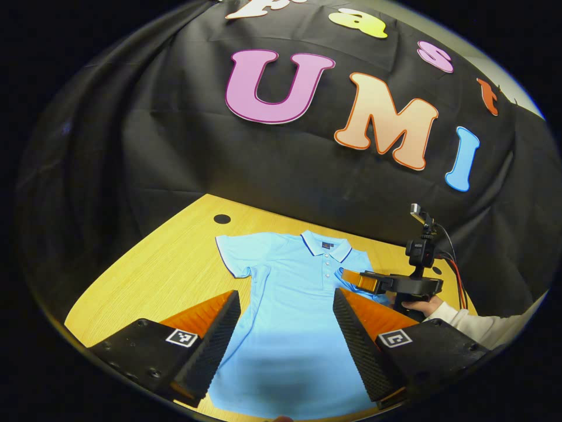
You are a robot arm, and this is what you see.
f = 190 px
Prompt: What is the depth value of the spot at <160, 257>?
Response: 0.352 meters from the camera.

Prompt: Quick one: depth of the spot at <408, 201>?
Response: Maybe 0.527 meters.

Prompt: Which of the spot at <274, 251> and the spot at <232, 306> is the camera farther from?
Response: It would be the spot at <274, 251>.

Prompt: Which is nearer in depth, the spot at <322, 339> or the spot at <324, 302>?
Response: Closer: the spot at <322, 339>

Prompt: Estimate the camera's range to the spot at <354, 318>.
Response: It's about 0.094 meters away.

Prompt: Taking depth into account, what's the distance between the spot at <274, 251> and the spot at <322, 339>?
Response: Best guess: 0.273 meters.

